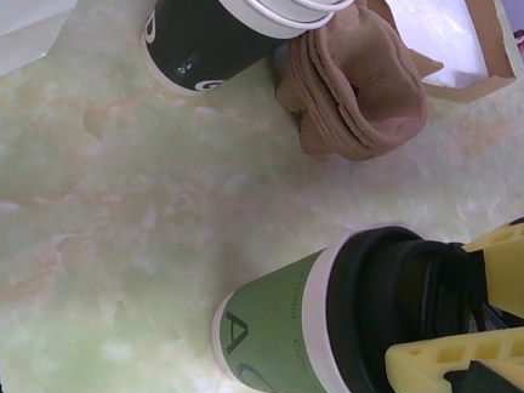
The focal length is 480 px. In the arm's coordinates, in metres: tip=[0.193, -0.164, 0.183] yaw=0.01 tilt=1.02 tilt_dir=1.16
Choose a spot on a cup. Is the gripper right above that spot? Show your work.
Cup: pixel (208, 28)
Going straight down, the gripper lands at: (33, 372)
Gap right in the picture ≈ 0.048 m
Gap up in the picture ≈ 0.176 m
Picture right, in the arm's axes = (cos(yaw), sin(yaw)) = (cos(0.01), sin(0.01)) = (1.000, 0.010)
Picture up, in the arm's axes = (-sin(yaw), cos(yaw)) = (-0.010, 1.000)
Move = gap right × picture right + gap up × picture up = 0.048 × (1.000, 0.010) + 0.176 × (-0.010, 1.000) = (0.046, 0.176) m
New position = tip + move = (0.193, -0.164) + (0.046, 0.176) = (0.239, 0.012) m
Length of the move = √(0.046² + 0.176²) = 0.182 m
Lined up (within 0.02 m)? 0.182 ≥ 0.02, so no
